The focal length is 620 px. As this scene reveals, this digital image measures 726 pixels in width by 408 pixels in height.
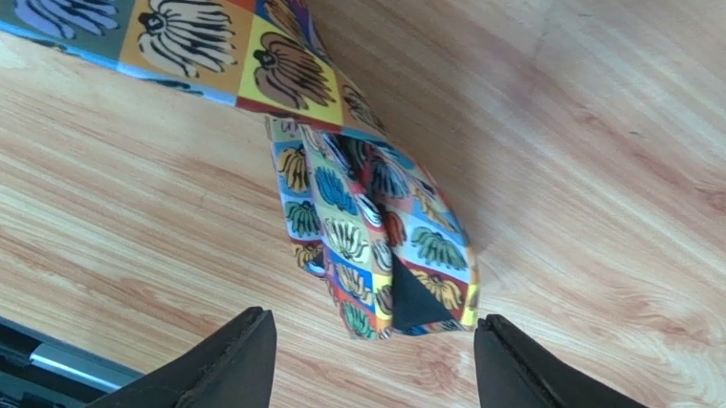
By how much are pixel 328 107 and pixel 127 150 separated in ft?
0.373

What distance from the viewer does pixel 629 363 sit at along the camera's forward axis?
262 mm

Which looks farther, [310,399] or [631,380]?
[310,399]

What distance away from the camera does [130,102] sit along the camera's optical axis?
20.5cm

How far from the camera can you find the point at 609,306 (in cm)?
23.8

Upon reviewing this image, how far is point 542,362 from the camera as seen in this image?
0.336ft

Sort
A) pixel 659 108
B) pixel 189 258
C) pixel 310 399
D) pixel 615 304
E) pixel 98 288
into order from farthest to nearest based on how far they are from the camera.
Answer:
pixel 310 399
pixel 98 288
pixel 189 258
pixel 615 304
pixel 659 108

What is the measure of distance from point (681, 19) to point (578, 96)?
1.27 inches

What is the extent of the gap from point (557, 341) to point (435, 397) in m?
0.076

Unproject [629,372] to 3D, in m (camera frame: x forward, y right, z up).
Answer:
(0.266, 0.119, -0.075)

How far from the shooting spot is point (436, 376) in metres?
0.291

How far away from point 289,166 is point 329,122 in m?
0.062

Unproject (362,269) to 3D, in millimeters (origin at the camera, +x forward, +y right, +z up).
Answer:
(200, 0, -22)

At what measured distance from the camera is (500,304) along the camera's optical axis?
24.7 centimetres

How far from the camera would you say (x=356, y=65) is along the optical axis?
0.602ft

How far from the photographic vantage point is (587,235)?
21.5 cm

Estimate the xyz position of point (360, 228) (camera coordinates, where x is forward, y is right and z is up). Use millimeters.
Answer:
(191, -1, -8)

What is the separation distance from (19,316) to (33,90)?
0.504ft

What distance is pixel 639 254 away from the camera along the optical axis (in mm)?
217

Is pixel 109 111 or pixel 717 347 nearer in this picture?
pixel 109 111

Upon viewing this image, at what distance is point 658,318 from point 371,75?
0.499 ft

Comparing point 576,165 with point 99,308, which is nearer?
point 576,165

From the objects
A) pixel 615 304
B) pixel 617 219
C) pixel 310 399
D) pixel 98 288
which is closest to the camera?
pixel 617 219
